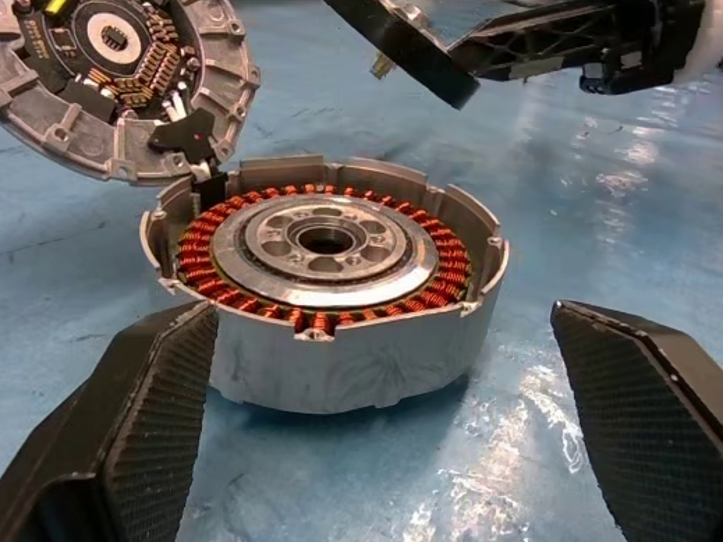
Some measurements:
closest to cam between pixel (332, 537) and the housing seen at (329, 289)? Pixel (332, 537)
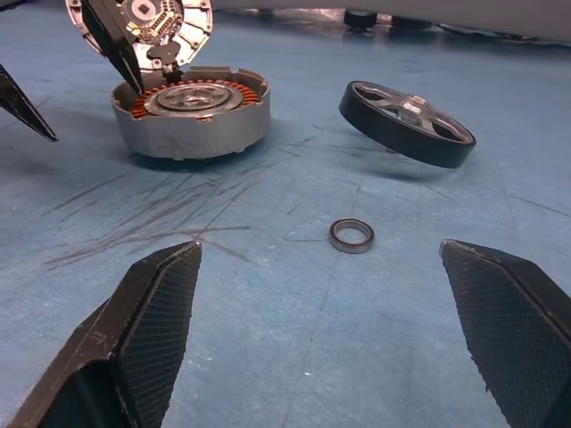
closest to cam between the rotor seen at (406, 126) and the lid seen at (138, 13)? The rotor
